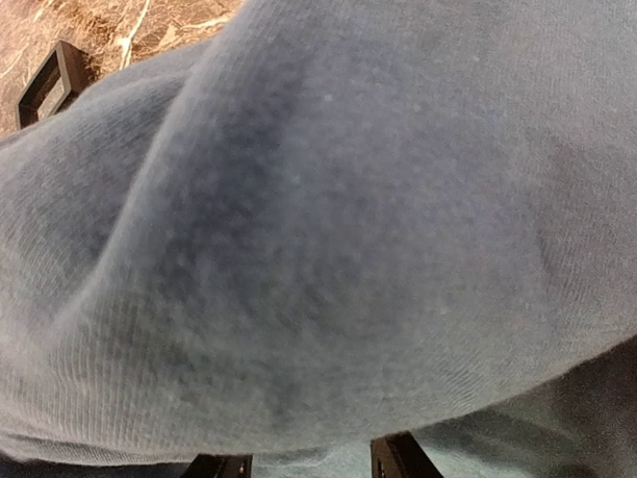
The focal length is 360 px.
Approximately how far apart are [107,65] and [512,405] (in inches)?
11.37

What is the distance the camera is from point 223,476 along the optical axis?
6.1 cm

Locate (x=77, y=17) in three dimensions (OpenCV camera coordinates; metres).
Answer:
(-0.202, -0.188, 0.212)

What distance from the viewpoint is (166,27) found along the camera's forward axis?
6.86 inches

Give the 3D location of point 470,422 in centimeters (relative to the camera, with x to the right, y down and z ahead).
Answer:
(6.2, 7.4, 12.3)

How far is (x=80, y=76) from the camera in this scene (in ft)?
0.61

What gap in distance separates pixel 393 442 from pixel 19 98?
32.3 cm

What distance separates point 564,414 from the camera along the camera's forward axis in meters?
0.10

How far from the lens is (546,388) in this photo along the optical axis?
0.10 meters

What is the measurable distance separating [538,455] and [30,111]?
0.38 meters

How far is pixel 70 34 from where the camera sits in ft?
0.69

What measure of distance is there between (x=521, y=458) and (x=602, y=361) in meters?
0.05

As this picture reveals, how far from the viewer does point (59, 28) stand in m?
0.22

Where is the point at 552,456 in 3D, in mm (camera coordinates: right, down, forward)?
(90, 82, 98)

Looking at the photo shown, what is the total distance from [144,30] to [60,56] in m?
0.07

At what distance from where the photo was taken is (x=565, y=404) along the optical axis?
0.319ft

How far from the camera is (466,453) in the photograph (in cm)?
12.4
